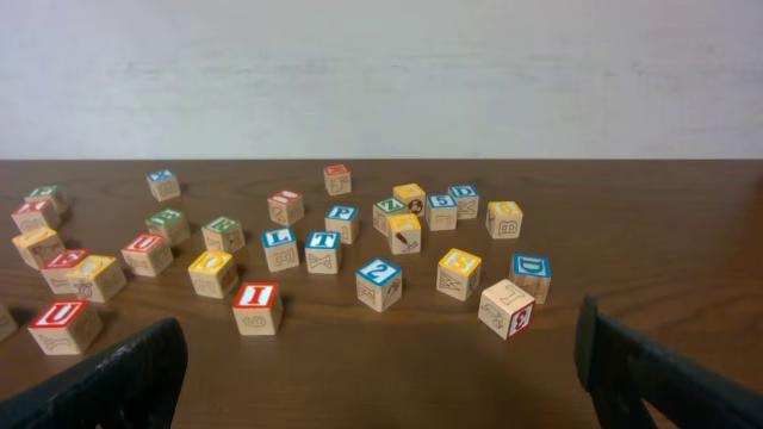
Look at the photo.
### The yellow-faced cube seen at (459,266) within 0.1 m of the fingers' ends?
No.

